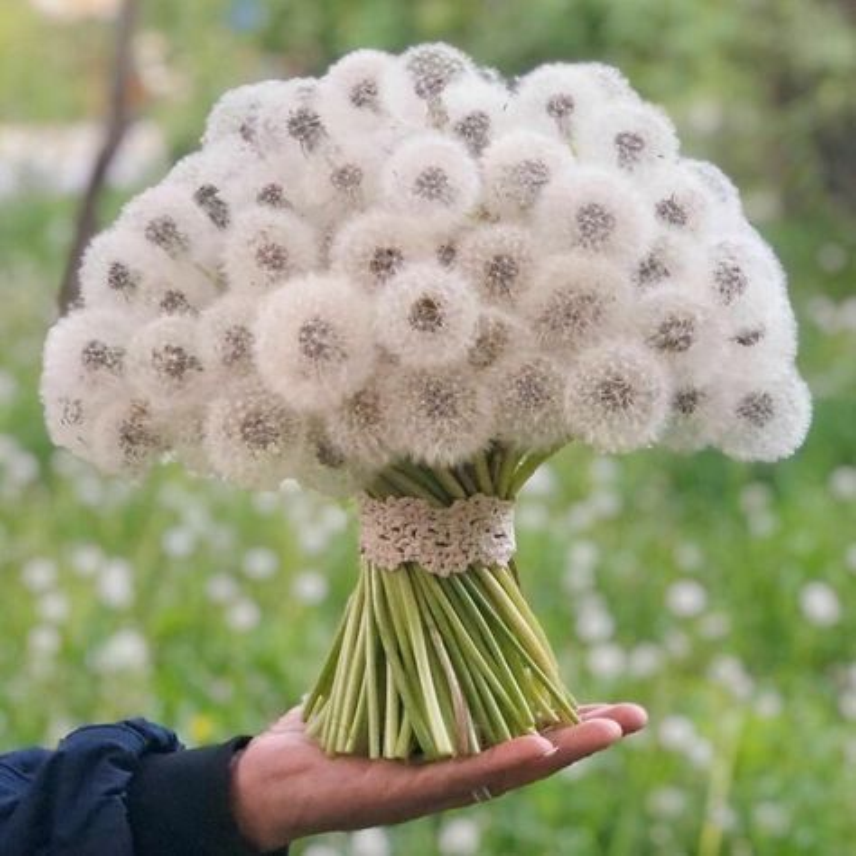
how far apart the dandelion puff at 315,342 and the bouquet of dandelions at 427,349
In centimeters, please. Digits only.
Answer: 4.4
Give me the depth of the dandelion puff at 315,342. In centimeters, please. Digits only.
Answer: 108.7
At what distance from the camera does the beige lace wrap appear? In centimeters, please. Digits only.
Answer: 115.7
